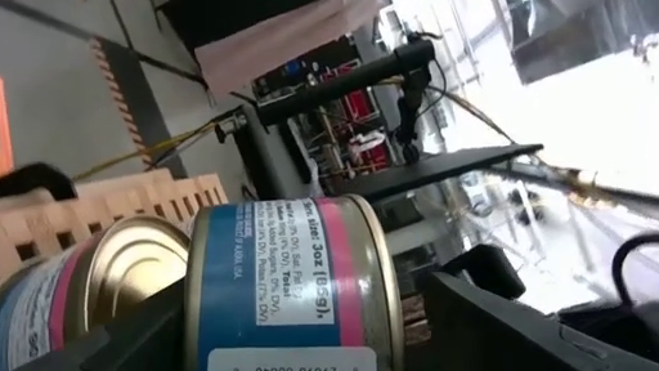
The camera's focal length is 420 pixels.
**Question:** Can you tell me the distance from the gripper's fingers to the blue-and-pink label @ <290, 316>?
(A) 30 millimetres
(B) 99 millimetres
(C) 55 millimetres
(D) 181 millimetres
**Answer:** A

